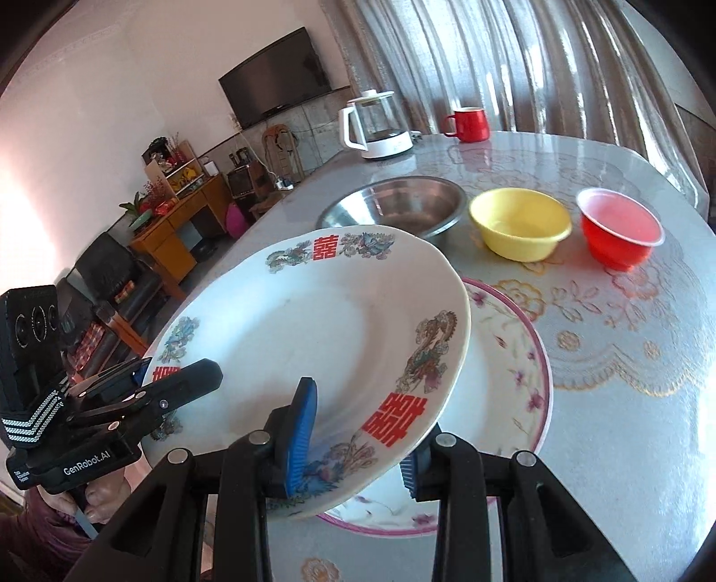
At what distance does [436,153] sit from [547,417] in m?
0.594

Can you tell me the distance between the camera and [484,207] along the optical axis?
0.876 ft

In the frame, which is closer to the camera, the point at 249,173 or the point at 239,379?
the point at 239,379

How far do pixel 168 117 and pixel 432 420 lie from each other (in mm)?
3606

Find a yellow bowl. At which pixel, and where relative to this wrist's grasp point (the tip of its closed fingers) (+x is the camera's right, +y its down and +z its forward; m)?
(519, 224), offset (0.195, -0.140, 0.139)

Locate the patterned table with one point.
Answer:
(627, 357)

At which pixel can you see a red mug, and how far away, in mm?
(467, 125), 508 mm

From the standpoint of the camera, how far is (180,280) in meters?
2.319

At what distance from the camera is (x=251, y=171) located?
7.122ft

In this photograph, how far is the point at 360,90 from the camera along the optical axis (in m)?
1.394

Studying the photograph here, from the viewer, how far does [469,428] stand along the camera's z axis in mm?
146

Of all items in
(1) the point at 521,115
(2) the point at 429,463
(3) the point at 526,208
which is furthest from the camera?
(1) the point at 521,115

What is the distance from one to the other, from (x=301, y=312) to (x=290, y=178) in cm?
236.7

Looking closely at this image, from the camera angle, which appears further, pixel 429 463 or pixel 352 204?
pixel 352 204

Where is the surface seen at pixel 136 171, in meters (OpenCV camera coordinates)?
(-2.330, -1.521, 1.985)

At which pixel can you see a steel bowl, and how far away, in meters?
(402, 211), 0.320 meters

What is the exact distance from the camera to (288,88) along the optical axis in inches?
61.71

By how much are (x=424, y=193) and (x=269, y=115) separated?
7.436 feet

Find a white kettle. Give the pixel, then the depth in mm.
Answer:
[375,125], 539 mm

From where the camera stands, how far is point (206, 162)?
2.423 metres

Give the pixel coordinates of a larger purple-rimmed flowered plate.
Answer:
[506, 372]

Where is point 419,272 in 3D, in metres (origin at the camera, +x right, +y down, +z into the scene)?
(0.036, -0.021, 0.142)

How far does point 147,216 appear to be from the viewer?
6.621 ft
